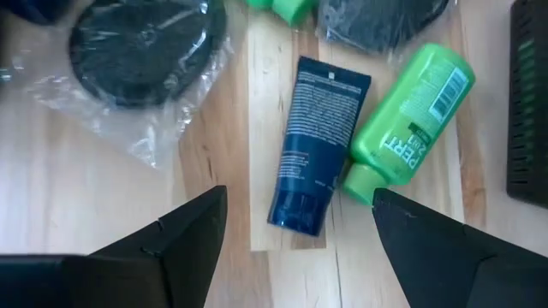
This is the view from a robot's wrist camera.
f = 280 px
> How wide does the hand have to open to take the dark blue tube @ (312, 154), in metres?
~0.035 metres.
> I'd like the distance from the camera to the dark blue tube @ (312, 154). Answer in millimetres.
~141 millimetres.
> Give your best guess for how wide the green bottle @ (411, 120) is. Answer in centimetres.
~3.5 centimetres.
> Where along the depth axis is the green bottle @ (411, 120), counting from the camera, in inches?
~5.7 inches.
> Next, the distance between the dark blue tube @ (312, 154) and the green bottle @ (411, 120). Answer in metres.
~0.056 metres.
